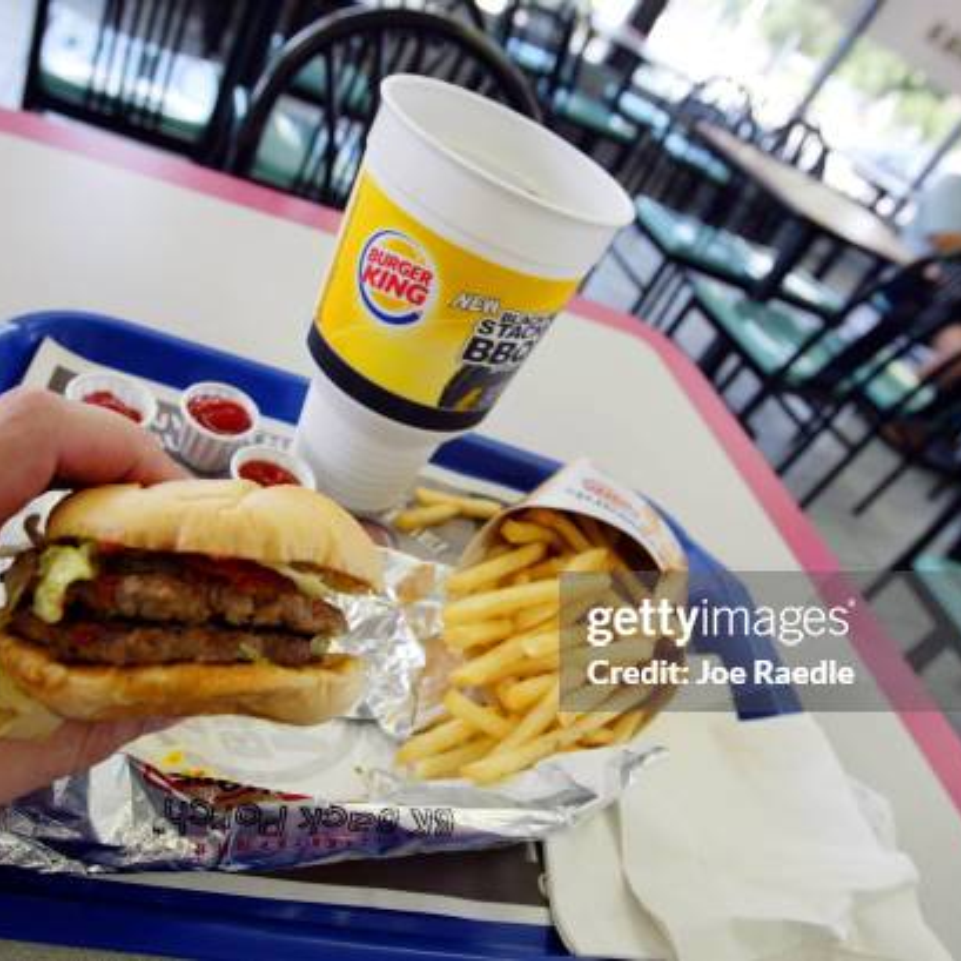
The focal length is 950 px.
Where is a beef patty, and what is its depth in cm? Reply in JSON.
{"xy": [184, 614], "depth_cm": 27.3}
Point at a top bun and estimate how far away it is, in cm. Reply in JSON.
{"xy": [224, 522], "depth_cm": 25.5}
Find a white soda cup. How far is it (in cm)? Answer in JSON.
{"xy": [440, 283], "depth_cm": 29.6}
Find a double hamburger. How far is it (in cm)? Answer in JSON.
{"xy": [177, 607], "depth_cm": 27.2}
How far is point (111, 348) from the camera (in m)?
0.395
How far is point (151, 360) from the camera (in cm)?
40.1
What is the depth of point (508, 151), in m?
0.345
